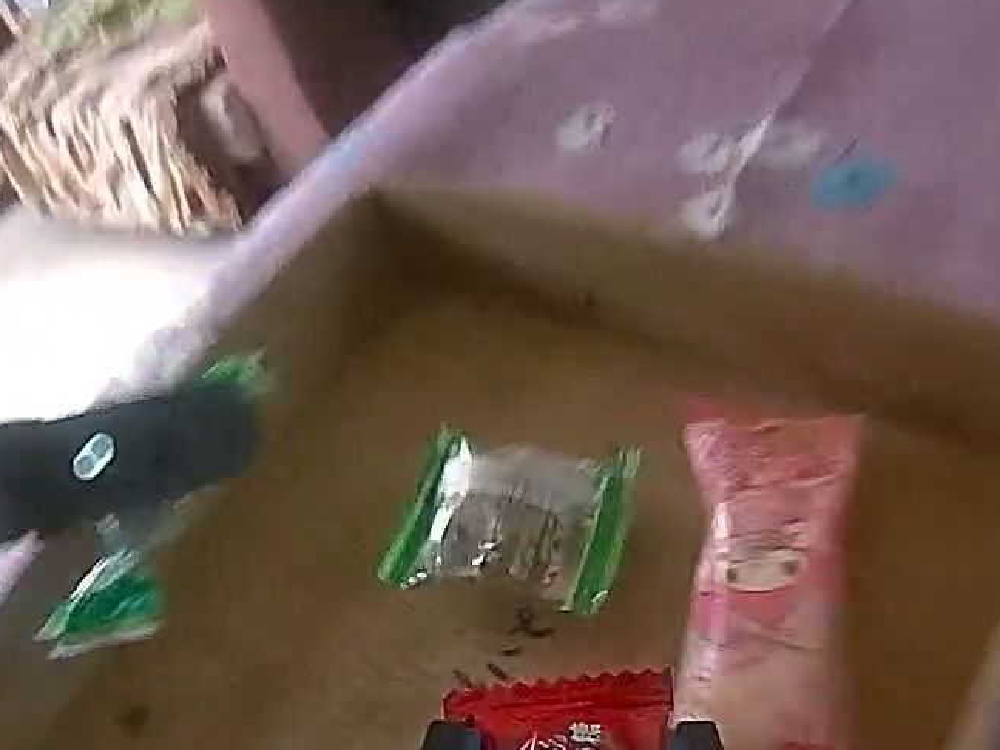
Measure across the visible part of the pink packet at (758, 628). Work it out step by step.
True size ≈ 2.9 cm
Endpoints: (686, 629), (839, 627)
Size in the image = √((839 - 686)² + (629 - 627)²) = 153 px
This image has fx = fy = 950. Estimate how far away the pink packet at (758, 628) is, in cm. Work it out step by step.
Depth = focal length × true size / size in the image = 950 × 2.9 / 153 = 18.0 cm
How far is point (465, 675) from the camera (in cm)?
20.2
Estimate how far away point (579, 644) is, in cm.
19.8
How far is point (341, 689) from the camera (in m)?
0.209
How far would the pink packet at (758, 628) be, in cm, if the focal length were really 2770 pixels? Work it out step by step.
Depth = focal length × true size / size in the image = 2770 × 2.9 / 153 = 52.5 cm
